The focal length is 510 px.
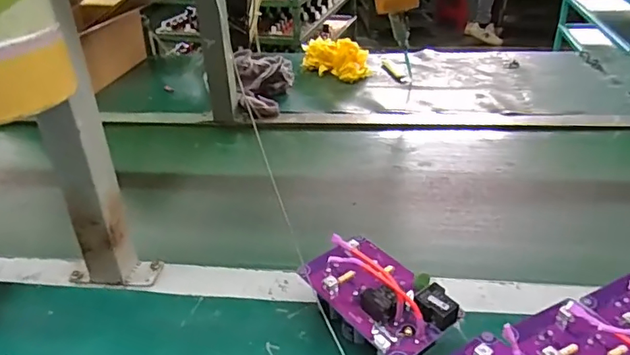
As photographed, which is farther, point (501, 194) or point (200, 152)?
point (200, 152)

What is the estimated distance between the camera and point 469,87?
1.039m

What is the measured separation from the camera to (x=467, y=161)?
30.52 inches

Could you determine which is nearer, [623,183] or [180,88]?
[623,183]

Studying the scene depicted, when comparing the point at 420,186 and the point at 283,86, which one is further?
the point at 283,86

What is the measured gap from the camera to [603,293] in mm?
444

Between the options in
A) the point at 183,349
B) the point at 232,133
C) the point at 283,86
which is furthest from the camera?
the point at 283,86

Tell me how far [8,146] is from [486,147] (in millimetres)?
927

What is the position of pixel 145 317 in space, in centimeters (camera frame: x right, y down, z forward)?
(-17.4, 14.4, 52.0)

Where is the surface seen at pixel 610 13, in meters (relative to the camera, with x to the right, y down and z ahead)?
(0.938, -0.520, 1.607)

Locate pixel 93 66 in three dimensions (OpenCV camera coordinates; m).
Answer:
(-0.501, -0.250, 1.147)

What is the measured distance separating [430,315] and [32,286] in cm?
44.6

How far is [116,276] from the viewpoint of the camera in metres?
0.561

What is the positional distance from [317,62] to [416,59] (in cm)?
23.7

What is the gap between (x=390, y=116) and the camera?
0.934 meters

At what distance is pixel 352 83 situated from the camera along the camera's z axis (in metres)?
1.090

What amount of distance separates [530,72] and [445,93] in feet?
0.759

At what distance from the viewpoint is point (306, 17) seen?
1751 millimetres

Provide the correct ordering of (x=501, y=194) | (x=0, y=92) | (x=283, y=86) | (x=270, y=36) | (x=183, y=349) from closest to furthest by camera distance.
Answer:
(x=0, y=92), (x=183, y=349), (x=501, y=194), (x=283, y=86), (x=270, y=36)

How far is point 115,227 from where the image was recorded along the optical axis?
1.798 ft

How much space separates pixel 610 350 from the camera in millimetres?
391

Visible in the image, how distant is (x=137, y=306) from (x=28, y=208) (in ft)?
1.239

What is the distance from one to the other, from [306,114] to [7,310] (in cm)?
58.4
